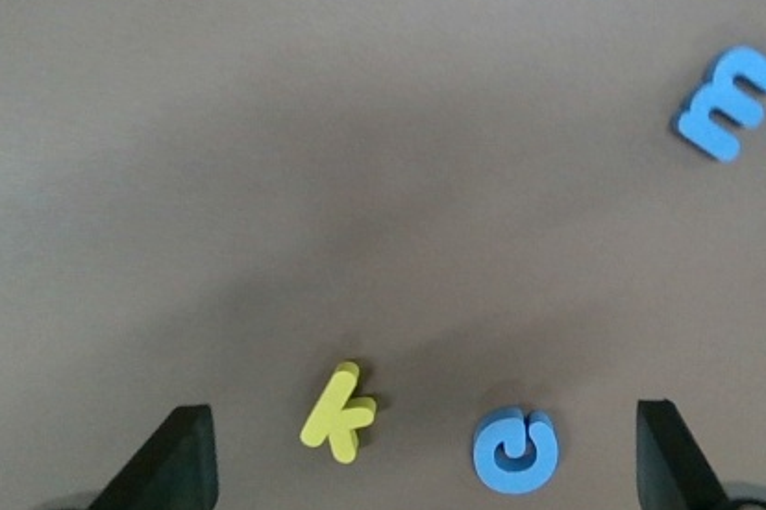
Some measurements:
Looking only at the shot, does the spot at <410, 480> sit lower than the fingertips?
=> Yes.
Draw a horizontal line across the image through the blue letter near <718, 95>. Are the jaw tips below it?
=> Yes.
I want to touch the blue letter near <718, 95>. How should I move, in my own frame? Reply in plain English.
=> Approximately 9.4 cm right, 7.0 cm up and 8.5 cm forward.
